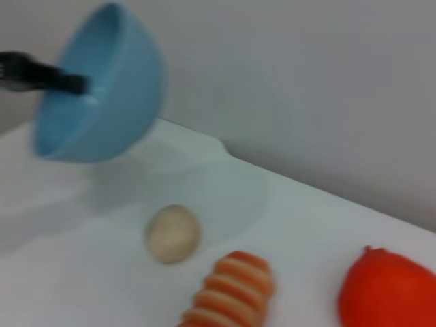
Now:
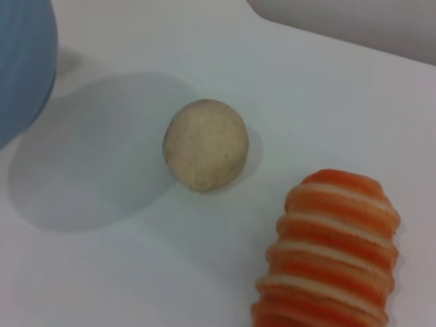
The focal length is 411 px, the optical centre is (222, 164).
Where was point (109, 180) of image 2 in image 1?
[112, 255]
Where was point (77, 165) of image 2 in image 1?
[93, 246]
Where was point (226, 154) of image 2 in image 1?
[181, 239]
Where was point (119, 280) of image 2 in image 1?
[107, 316]
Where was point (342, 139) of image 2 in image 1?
[259, 237]
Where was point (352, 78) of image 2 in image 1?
[274, 200]
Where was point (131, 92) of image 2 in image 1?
[136, 201]
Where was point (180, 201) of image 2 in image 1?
[153, 270]
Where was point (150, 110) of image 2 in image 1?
[146, 213]
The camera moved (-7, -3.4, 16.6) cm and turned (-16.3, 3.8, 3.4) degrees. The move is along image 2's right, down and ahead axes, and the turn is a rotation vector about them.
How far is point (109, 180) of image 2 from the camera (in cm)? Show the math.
Match in image 1: (112, 255)
Lens distortion: small
Without the rotation = (112, 255) rotated by (16.3, -3.8, -3.4) degrees = (87, 144)
Shift in y = 144 - 180 = -36 px
Pixels from centre = 144 - 164 = -20 px
Depth = (focal length · move down - pixels from centre · move ahead) / shift = (411 · (-3.4) - (-20) · 16.6) / (-36) = (-1397.4 - (-332)) / (-36) = -1065.4 / (-36) = 29.6 cm
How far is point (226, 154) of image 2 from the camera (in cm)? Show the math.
Match in image 1: (181, 239)
Lens distortion: small
Without the rotation = (181, 239) rotated by (16.3, -3.8, -3.4) degrees = (155, 124)
Shift in x = 155 - 226 = -71 px
Pixels from centre = 155 - 222 = -67 px
Depth = (focal length · move right - pixels from centre · move ahead) / shift = (411 · (-7) - (-67) · 16.6) / (-71) = (-2877 - (-1112.2)) / (-71) = -1764.8 / (-71) = 24.9 cm
